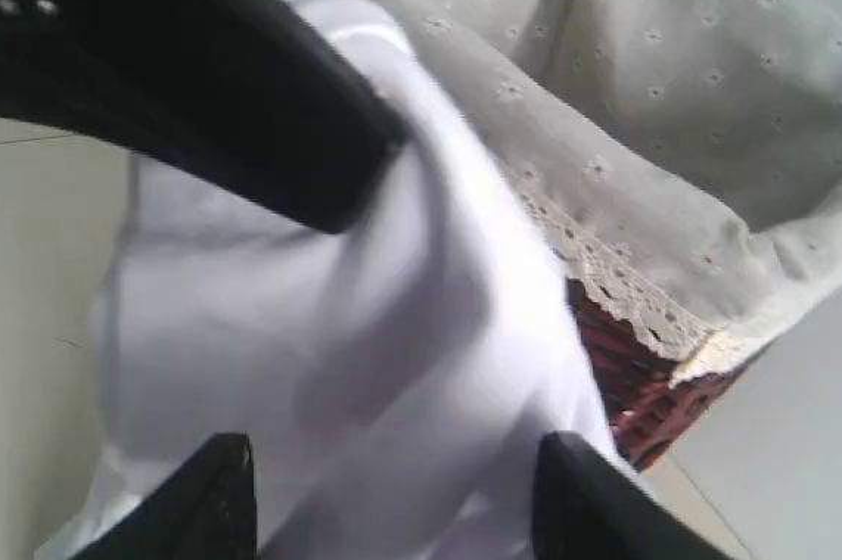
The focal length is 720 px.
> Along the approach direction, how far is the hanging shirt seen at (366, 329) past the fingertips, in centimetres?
2.9 centimetres
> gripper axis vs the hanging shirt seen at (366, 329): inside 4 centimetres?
yes
